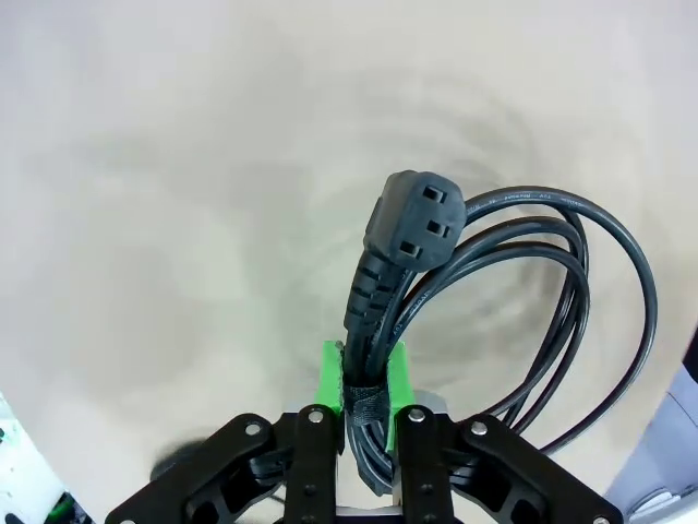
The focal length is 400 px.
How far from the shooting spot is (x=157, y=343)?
216 mm

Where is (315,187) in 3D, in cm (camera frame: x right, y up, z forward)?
(-1.6, 3.8, 17.7)

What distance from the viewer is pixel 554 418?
0.809ft

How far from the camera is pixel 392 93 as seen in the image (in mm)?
159

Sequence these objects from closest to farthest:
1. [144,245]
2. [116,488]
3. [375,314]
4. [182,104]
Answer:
[375,314] → [182,104] → [144,245] → [116,488]

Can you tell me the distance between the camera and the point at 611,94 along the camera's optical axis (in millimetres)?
154

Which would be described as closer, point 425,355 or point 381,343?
point 381,343

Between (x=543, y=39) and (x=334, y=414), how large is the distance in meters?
0.179

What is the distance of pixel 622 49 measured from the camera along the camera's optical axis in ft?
0.468

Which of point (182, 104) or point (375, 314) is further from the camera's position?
point (182, 104)

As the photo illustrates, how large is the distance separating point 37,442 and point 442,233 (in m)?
0.421

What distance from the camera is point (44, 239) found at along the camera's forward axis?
0.610 feet

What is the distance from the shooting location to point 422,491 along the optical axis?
3.02 inches

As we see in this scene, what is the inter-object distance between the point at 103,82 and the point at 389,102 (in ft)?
0.461

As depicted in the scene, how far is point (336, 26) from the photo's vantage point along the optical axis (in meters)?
0.146

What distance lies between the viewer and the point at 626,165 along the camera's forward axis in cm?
16.9

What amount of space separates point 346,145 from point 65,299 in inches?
7.69

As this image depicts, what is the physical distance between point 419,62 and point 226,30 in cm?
8.6

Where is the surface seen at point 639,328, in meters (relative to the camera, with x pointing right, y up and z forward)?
(0.196, -0.039, 0.214)

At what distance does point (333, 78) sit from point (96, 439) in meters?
0.324

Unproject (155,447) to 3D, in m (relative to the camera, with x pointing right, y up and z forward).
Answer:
(-0.152, -0.137, 0.260)

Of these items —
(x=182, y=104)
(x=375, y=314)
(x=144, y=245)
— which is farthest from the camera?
(x=144, y=245)

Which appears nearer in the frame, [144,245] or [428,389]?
[144,245]
